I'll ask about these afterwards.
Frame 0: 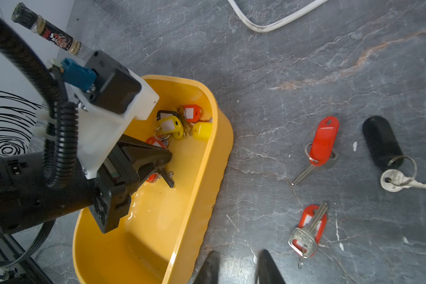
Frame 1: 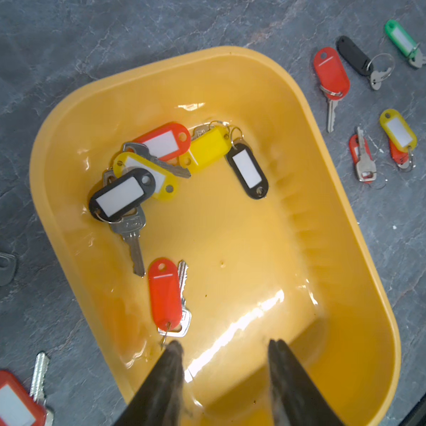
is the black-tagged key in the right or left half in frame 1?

left

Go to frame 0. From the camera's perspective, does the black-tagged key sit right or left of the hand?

right

